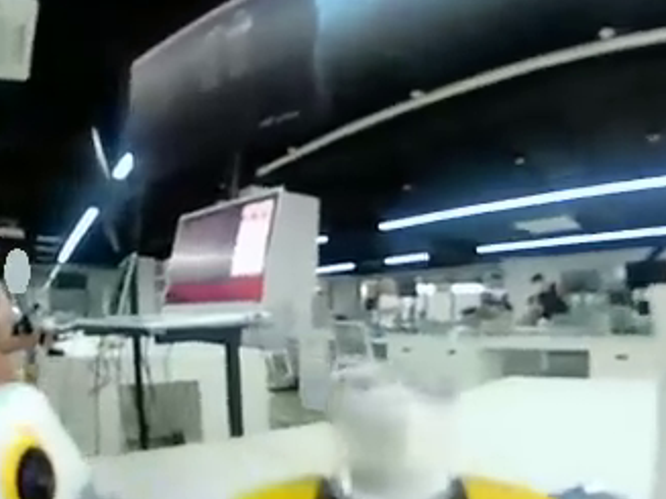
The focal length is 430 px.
> What's the camera's distance to point (630, 147), in metres? A rough figure will do.
3.4
> Distance between point (630, 147) and point (640, 414) please
(in metres) A rough figure will do.
3.9
> Is point (379, 463) located more distant from the camera compared to point (235, 493)?
no
> Determine whether point (603, 153) is positioned farther from the camera than point (640, 414).
yes
> Estimate the camera's range to point (453, 100). (in metres) A rough figure will do.
3.3
> Compute the depth of point (261, 371) in camera coordinates. (in metres) A rough figure will do.
2.2
